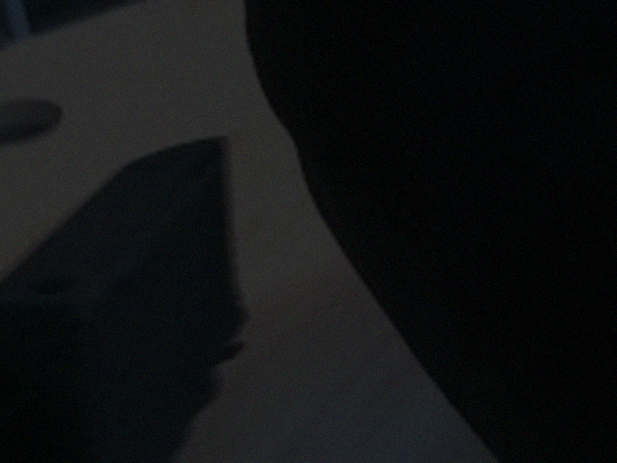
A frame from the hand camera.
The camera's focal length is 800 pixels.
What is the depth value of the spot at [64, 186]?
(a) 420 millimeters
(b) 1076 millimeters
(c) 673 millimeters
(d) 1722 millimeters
a
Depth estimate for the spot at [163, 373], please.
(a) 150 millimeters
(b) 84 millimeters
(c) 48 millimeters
b
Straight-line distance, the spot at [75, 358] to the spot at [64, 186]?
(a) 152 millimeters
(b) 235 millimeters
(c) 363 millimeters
c
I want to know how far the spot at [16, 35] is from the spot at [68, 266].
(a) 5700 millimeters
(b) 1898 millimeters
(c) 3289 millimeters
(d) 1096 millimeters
b
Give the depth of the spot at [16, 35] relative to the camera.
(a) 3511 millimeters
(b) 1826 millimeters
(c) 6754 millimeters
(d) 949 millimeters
b
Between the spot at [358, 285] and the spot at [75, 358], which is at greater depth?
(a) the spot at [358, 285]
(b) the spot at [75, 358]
a
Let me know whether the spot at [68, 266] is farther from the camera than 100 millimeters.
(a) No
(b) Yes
a
